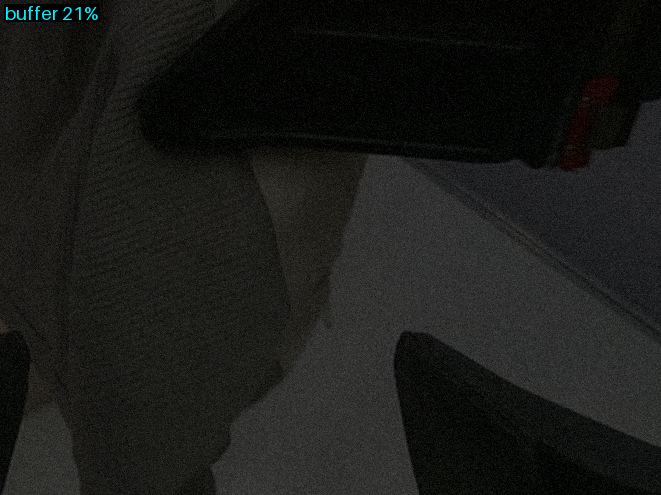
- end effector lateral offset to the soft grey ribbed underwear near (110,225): left 2.1 cm
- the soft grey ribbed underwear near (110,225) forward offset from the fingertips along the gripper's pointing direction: 1.9 cm
